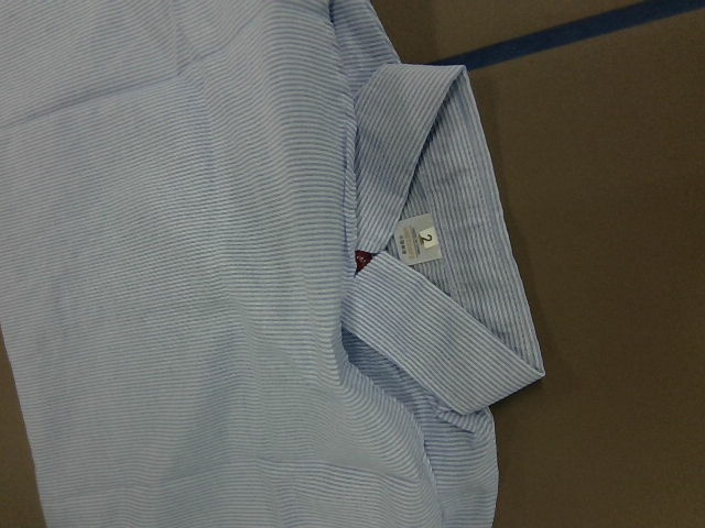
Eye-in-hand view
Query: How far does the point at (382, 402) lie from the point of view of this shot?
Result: ~267 mm.
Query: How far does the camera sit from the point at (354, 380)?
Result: ~267 mm.
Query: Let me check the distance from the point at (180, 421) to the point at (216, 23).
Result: ~253 mm.
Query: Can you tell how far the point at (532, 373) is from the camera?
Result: ~257 mm.
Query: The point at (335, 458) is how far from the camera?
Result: ~289 mm.
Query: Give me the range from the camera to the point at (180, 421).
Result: ~340 mm.
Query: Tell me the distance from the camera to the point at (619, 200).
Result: ~248 mm.
